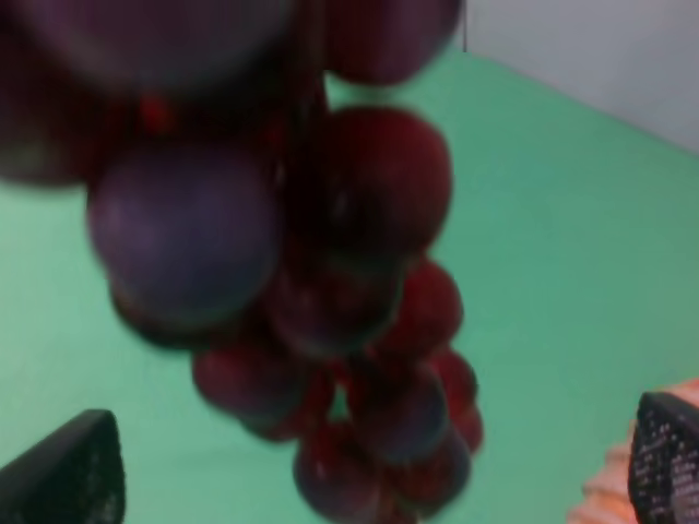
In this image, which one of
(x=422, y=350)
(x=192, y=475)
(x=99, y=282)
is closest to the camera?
(x=422, y=350)

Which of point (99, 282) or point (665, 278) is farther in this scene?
point (99, 282)

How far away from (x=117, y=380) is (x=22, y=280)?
11.6cm

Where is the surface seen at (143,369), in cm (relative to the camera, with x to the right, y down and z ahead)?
(-11.5, 5.8, 37.3)

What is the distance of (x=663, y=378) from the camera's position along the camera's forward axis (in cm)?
33.3

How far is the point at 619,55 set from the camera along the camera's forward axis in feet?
1.433

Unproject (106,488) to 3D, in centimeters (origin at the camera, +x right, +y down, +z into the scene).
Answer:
(-3.8, 3.5, 10.5)

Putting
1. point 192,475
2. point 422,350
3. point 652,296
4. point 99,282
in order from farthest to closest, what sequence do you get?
point 99,282 → point 652,296 → point 192,475 → point 422,350

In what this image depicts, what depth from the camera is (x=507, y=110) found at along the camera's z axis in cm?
48.9

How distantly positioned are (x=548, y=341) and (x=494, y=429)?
0.202 ft

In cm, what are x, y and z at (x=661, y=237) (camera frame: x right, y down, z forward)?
(18.6, -1.7, 39.3)

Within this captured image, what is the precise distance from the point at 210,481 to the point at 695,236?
30.6cm

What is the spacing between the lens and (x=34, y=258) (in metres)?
0.443

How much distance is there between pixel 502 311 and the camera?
0.371 metres

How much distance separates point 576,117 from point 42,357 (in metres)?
0.387

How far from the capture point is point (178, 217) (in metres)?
0.072

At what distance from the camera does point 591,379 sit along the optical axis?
0.337m

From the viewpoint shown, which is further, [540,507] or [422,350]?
[540,507]

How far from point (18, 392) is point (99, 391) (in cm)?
4.8

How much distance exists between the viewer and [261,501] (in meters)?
0.315

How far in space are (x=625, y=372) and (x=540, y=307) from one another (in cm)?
5.6

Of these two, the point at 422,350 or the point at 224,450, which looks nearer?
the point at 422,350

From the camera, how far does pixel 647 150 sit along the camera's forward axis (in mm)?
444
